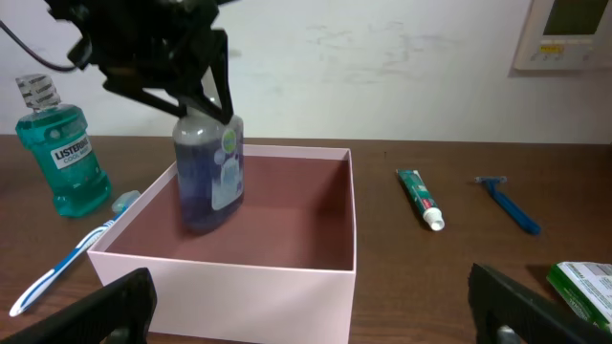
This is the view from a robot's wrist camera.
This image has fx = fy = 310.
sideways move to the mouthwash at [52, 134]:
left 29.7 cm
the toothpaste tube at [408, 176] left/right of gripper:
right
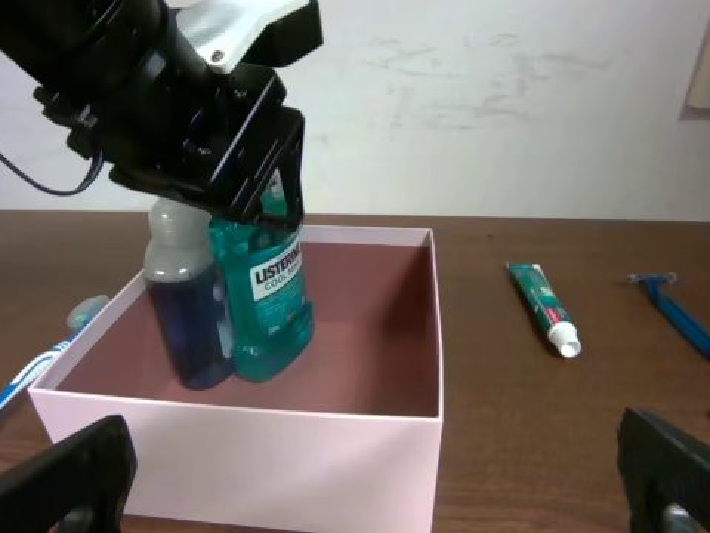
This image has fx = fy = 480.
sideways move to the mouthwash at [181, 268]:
left 11.8 cm
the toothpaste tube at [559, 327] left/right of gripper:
right
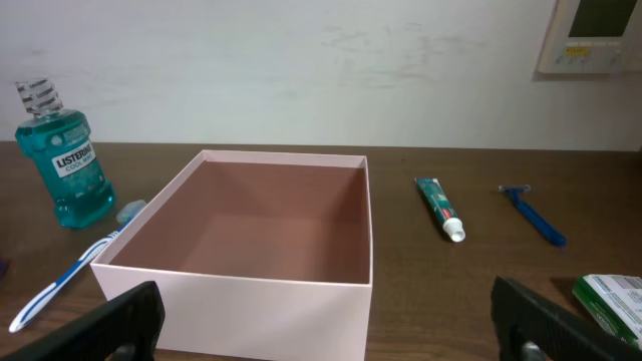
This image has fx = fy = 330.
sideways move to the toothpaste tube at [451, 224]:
right 15.4 cm
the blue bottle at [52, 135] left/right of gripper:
left
